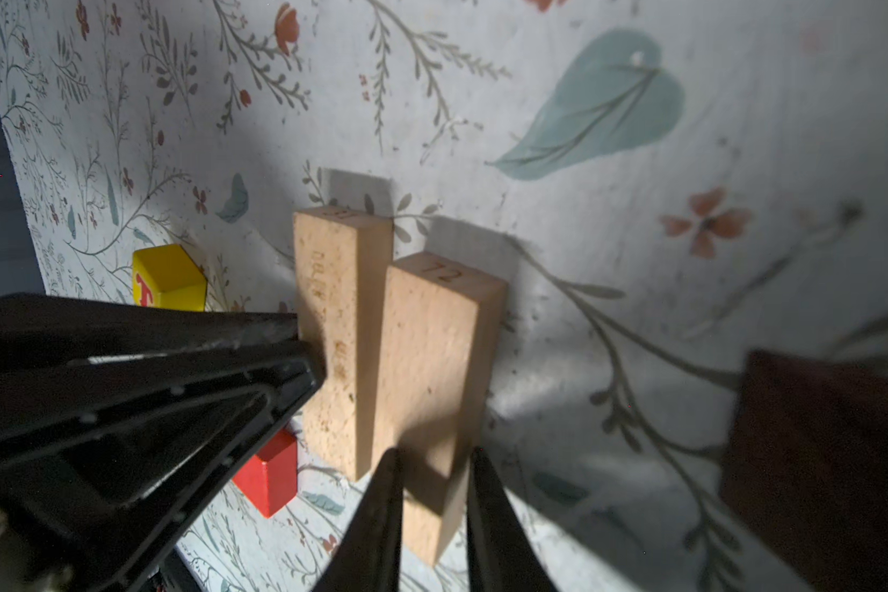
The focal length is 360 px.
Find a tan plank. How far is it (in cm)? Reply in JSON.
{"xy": [442, 302], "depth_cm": 7.6}
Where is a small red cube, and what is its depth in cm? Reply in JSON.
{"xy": [267, 478], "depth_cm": 14.6}
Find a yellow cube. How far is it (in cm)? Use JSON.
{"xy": [170, 284], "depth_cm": 16.0}
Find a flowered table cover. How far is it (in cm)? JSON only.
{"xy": [668, 131], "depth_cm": 6.0}
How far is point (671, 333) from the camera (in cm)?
6.6
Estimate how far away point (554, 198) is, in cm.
7.3
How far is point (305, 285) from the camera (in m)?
0.103
